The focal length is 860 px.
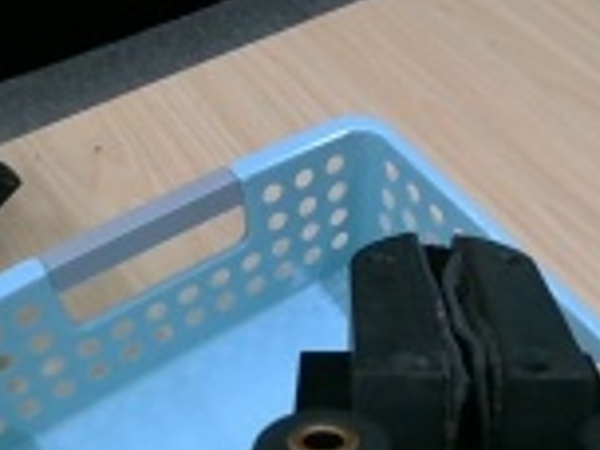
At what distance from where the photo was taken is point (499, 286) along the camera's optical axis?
9.3cm

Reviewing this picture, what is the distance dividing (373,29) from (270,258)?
219 mm

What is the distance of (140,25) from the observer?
137.4 centimetres

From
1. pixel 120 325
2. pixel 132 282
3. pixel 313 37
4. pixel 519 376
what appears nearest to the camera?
pixel 519 376

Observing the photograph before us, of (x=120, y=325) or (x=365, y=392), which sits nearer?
(x=365, y=392)

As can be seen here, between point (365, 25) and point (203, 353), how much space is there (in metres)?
0.255

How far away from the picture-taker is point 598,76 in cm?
49.7

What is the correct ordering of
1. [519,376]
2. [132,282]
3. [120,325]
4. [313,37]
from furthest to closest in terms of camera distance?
[313,37] > [132,282] > [120,325] > [519,376]

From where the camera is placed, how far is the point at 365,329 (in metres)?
0.087

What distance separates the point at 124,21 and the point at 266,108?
3.051ft

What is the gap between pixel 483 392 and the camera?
0.080m

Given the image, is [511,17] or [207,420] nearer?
[207,420]

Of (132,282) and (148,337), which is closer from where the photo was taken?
(148,337)

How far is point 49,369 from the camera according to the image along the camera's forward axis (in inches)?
13.28

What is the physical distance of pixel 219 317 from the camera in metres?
0.375

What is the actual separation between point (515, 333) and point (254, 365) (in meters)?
0.299

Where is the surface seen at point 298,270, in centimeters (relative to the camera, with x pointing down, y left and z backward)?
(2.1, 0.0, -38.8)

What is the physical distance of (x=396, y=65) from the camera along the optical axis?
51.2 cm

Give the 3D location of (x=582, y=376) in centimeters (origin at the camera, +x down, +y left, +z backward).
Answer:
(1.4, -2.6, -7.6)

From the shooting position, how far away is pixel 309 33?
53.6cm

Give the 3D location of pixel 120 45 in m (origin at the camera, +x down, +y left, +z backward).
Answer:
(-0.289, 0.286, -1.415)

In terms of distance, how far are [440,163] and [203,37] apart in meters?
1.034

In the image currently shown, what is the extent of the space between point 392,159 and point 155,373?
136mm
